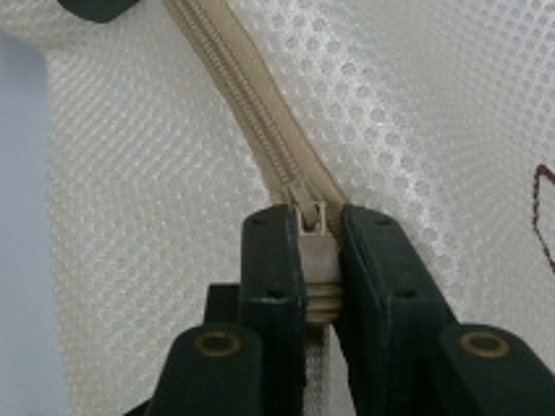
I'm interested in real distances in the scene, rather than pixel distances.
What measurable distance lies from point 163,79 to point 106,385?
0.07 metres

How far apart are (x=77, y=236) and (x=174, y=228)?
0.102ft

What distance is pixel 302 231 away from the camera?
0.10 metres

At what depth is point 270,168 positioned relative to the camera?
0.325ft

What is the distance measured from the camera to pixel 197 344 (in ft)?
0.22

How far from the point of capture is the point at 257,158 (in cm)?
10.1

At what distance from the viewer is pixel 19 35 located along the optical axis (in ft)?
0.58

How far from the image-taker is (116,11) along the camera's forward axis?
15.2 centimetres

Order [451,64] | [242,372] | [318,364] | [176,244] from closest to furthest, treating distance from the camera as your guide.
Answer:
[242,372] < [318,364] < [176,244] < [451,64]

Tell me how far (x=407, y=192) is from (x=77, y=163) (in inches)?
3.22

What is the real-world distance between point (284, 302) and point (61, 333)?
94 mm

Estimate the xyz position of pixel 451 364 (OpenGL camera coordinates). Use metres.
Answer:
(0.019, -0.017, -0.063)

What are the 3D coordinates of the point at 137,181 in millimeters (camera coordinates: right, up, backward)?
(-31, 6, -124)

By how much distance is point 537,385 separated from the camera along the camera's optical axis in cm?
6.0

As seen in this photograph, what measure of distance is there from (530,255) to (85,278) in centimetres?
11.6

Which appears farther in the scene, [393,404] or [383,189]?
[383,189]

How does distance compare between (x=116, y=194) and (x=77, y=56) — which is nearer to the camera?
(x=116, y=194)

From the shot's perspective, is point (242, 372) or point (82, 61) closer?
point (242, 372)

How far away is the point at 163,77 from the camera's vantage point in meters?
0.13

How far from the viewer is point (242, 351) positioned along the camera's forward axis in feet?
0.22

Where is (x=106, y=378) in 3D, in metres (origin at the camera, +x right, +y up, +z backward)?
(-0.039, -0.038, -0.127)

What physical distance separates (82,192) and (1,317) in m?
0.07

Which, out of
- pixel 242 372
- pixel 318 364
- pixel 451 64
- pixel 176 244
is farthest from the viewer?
pixel 451 64
